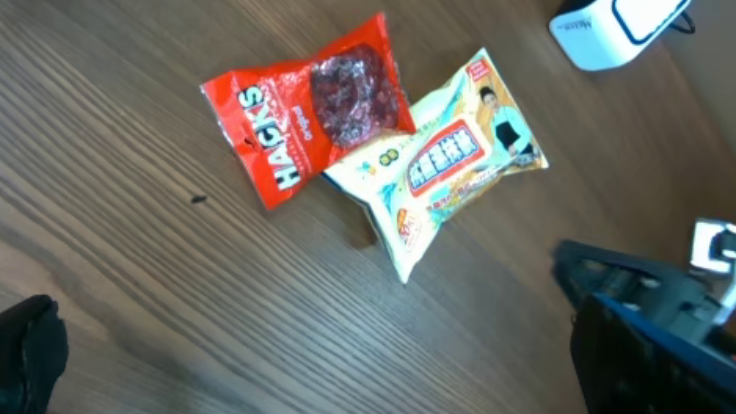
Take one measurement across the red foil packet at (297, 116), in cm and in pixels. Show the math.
True span ≈ 15.4 cm
Edge pixels: (234, 148), (396, 67)
Span in pixels = √((396 − 234)² + (148 − 67)²) = 181 px
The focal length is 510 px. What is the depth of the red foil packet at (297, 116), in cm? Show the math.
Depth = focal length × true span ÷ span in pixels = 510 × 15.4 ÷ 181 = 43.4 cm
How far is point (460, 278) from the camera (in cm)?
54.3
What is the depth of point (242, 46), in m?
0.416
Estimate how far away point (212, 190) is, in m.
0.416
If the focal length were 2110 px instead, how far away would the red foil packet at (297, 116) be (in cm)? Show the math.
Depth = focal length × true span ÷ span in pixels = 2110 × 15.4 ÷ 181 = 179.5 cm
